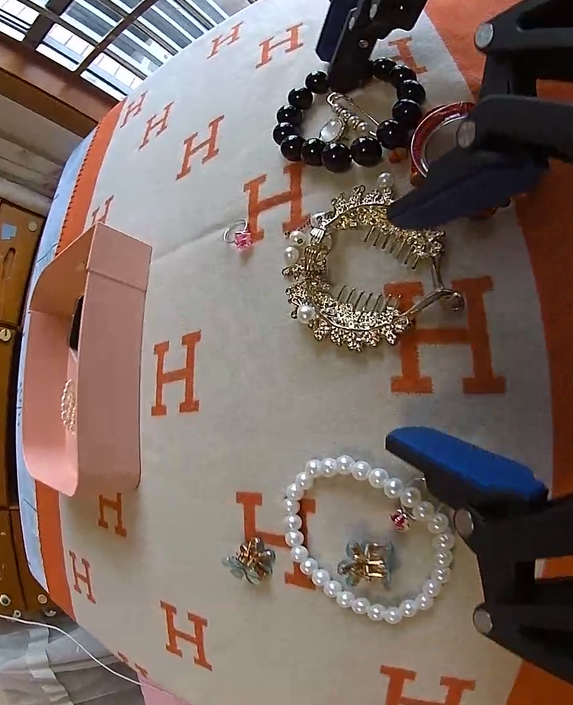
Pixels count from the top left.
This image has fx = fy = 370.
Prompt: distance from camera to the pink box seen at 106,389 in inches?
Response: about 8.0 inches

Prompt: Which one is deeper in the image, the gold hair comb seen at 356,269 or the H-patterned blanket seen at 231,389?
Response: the H-patterned blanket

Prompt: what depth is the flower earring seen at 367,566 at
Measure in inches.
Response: about 4.7 inches

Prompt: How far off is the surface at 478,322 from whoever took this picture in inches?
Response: about 4.8 inches

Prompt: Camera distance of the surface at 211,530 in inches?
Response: about 7.0 inches

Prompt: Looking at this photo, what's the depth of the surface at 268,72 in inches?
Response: about 8.6 inches

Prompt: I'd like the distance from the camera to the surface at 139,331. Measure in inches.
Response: about 9.1 inches

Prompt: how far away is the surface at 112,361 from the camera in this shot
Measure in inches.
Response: about 8.3 inches

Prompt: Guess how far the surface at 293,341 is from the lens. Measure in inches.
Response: about 6.6 inches

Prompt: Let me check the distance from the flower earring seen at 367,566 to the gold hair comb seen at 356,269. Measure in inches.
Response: about 4.9 inches

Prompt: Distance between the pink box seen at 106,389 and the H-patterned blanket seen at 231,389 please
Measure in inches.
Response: about 3.4 inches

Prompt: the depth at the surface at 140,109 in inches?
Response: about 13.3 inches

